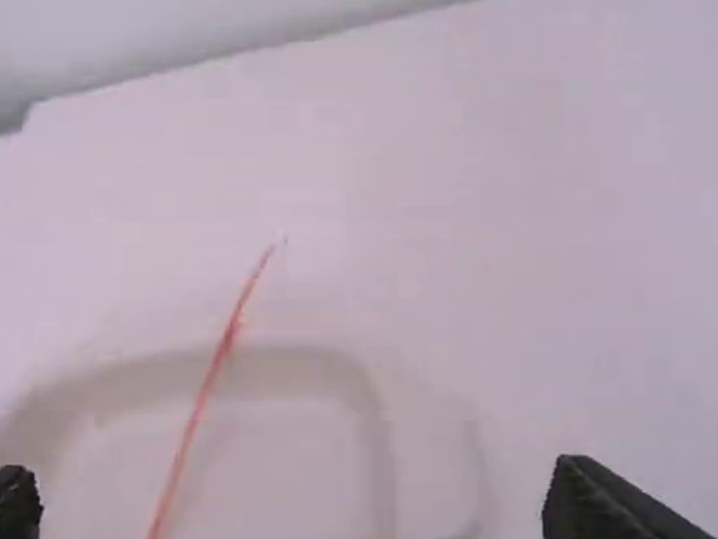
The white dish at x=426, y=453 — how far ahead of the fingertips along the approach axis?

Approx. 5.5 in.

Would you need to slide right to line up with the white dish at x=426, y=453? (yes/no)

Yes.

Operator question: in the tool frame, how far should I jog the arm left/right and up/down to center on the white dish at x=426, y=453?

2.1 in right and 4.7 in down.

